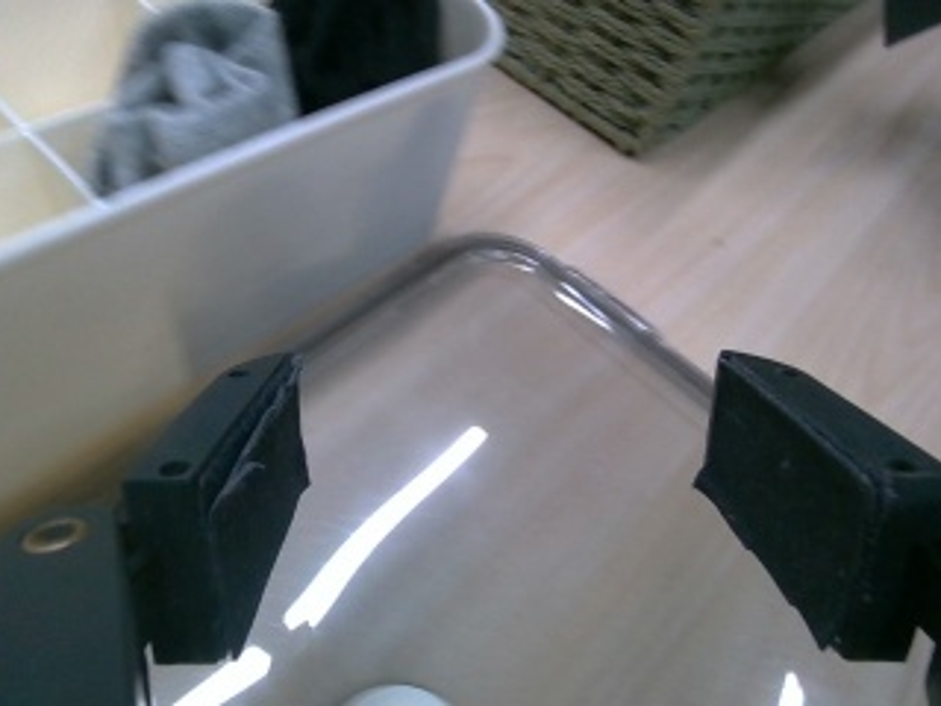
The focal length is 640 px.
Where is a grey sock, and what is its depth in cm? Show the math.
Pixel: (207, 95)
Opposite edges: (110, 113), (282, 44)
Apparent span = sqrt((282 - 110)**2 + (113 - 44)**2) = 185 px
Physical span ~ 4.5 cm
Distance from the camera = focal length * physical span / apparent span = 640 * 4.5 / 185 = 15.6 cm
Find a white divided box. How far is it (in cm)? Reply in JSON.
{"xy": [39, 307], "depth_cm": 11.8}
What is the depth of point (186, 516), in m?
0.066
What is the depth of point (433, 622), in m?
0.158
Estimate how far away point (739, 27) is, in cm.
27.0
